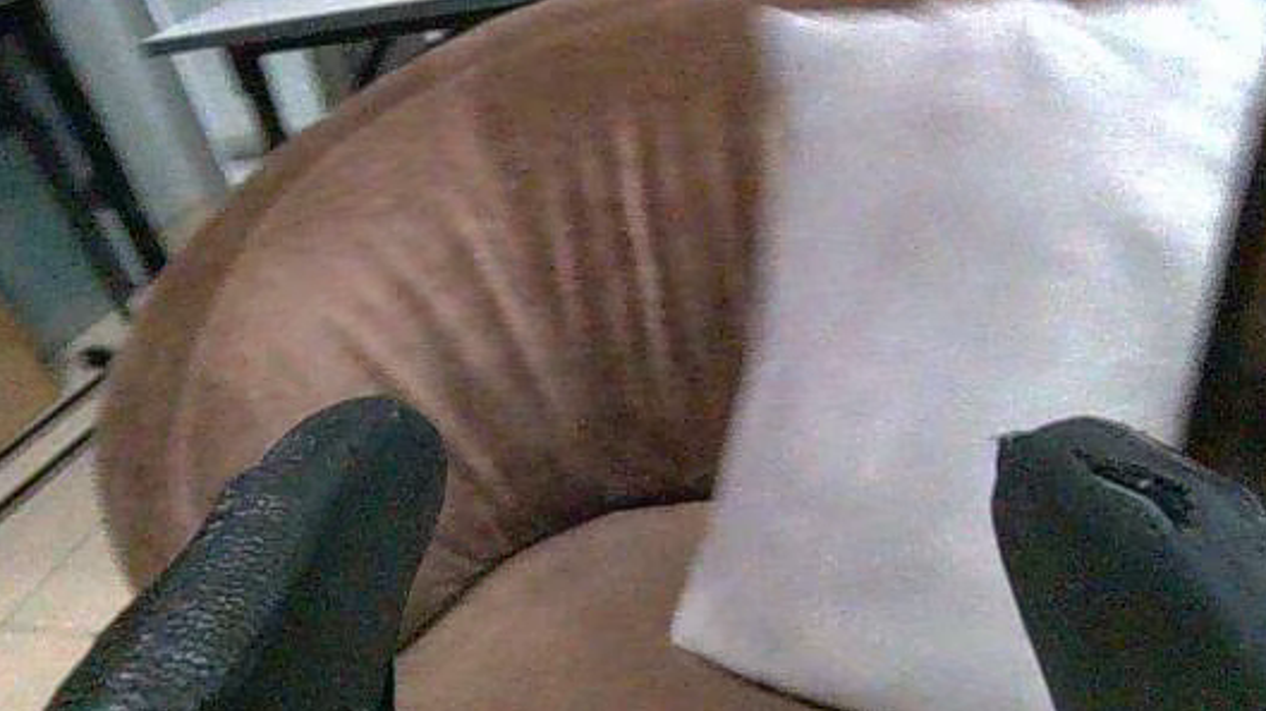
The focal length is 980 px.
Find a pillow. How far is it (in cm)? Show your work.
Pixel: (1006, 175)
Opposite edges: (763, 261), (1197, 378)
Span in the image = √((1197 - 763)² + (378 - 261)²) = 449 px
Real span ≈ 23.3 cm
Distance = focal length · real span / span in the image = 980 · 23.3 / 449 = 50.9 cm
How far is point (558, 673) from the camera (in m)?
0.629
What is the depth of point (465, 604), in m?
0.725
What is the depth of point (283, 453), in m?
0.083
